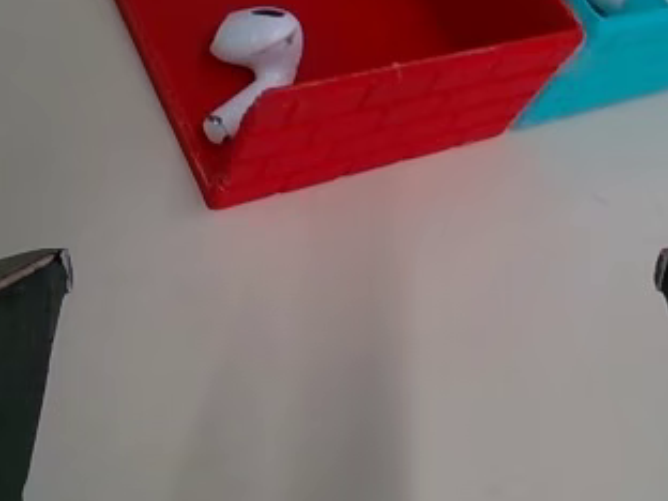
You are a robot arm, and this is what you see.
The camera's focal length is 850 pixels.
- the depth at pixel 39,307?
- ~9.3 centimeters.
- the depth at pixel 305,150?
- ~18.6 centimeters.
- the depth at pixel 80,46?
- ~20.1 centimeters.
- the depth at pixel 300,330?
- ~18.4 centimeters.
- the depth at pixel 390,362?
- ~18.7 centimeters.
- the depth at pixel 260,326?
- ~18.1 centimeters.
